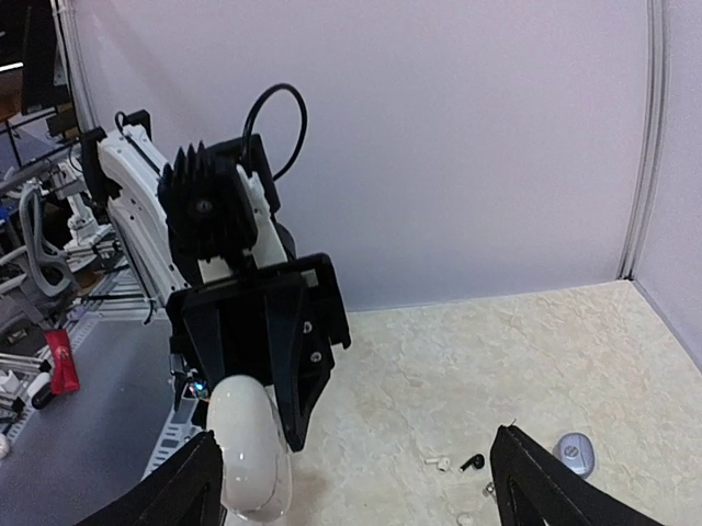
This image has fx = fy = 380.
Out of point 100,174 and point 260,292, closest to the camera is point 260,292.
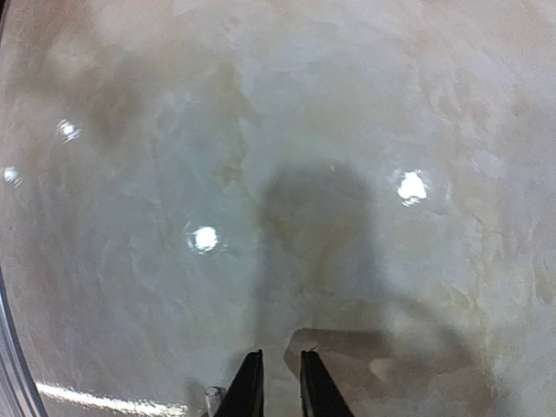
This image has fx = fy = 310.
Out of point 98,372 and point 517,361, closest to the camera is point 517,361.
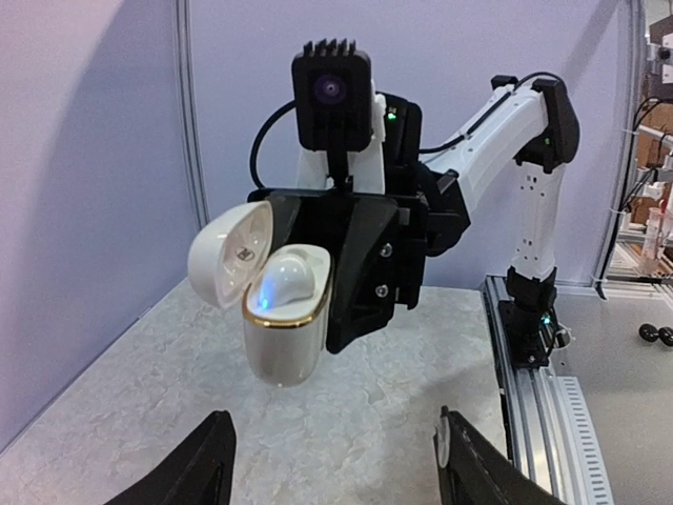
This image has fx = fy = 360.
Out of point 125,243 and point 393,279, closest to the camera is point 393,279.
